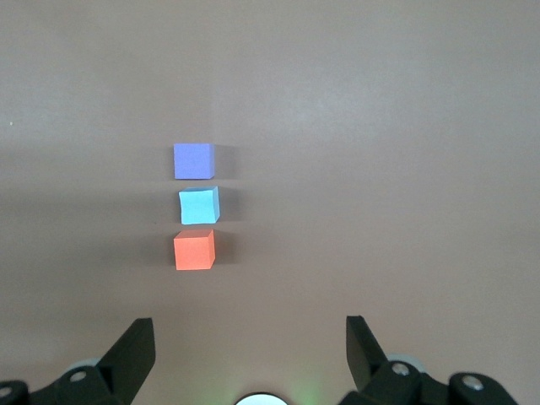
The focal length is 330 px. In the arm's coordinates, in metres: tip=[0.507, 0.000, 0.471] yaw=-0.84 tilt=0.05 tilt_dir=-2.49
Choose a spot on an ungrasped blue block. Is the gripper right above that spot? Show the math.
Ungrasped blue block: pixel (199, 202)
Spot straight below the gripper: (264, 194)
Offset right in the image ≈ -0.115 m
Offset up in the image ≈ -0.003 m
Image right, in the arm's axes = (cos(yaw), sin(yaw)) = (cos(-0.84), sin(-0.84)) = (0.667, -0.745)
Image up, in the arm's axes = (-sin(yaw), cos(yaw)) = (0.745, 0.667)
Move = offset right × image right + offset up × image up = -0.115 × (0.667, -0.745) + (-0.003) × (0.745, 0.667) = (-0.079, 0.084) m
Target = tip + move = (0.507, 0.000) + (-0.079, 0.084) = (0.428, 0.084) m
Distance to move = √((-0.079)² + 0.084²) = 0.115 m
Lined up (within 0.02 m)? 0.115 ≥ 0.02, so no
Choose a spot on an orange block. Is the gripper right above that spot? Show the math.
Orange block: pixel (194, 244)
Spot straight below the gripper: (264, 194)
Offset right in the image ≈ -0.126 m
Offset up in the image ≈ -0.079 m
Image right, in the arm's axes = (cos(yaw), sin(yaw)) = (cos(-0.84), sin(-0.84)) = (0.667, -0.745)
Image up, in the arm's axes = (-sin(yaw), cos(yaw)) = (0.745, 0.667)
Move = offset right × image right + offset up × image up = -0.126 × (0.667, -0.745) + (-0.079) × (0.745, 0.667) = (-0.143, 0.041) m
Target = tip + move = (0.507, 0.000) + (-0.143, 0.041) = (0.364, 0.041) m
Distance to move = √((-0.143)² + 0.041²) = 0.149 m
Lined up (within 0.02 m)? 0.149 ≥ 0.02, so no
